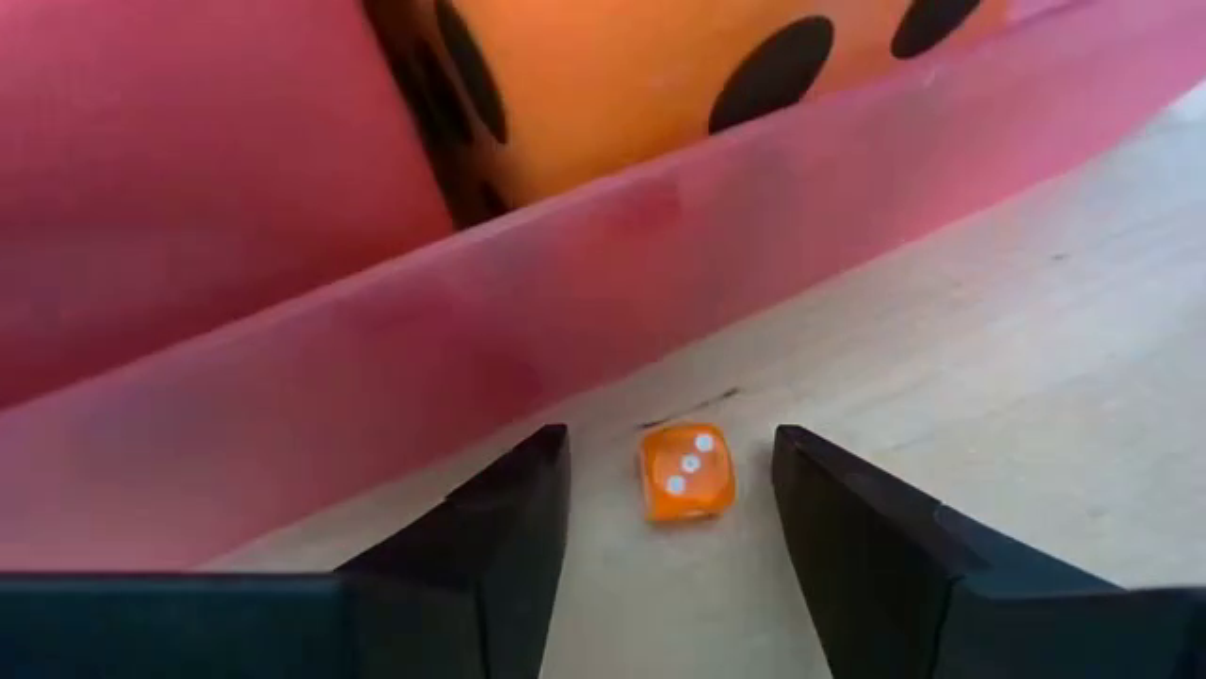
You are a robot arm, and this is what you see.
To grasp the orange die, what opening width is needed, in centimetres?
1.6 cm.
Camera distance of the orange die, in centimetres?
11.0 cm.
